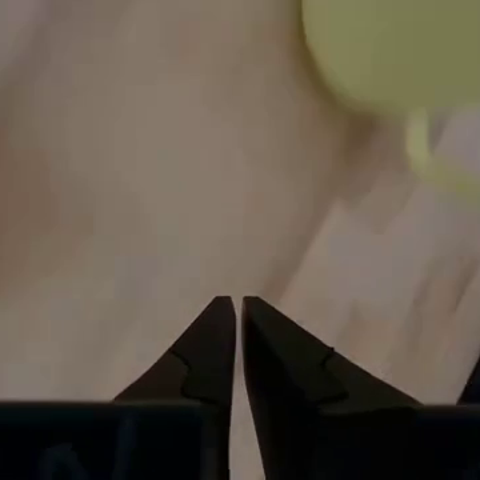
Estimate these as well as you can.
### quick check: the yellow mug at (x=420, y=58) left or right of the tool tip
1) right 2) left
1

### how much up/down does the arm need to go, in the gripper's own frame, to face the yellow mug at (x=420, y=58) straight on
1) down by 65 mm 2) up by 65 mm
2

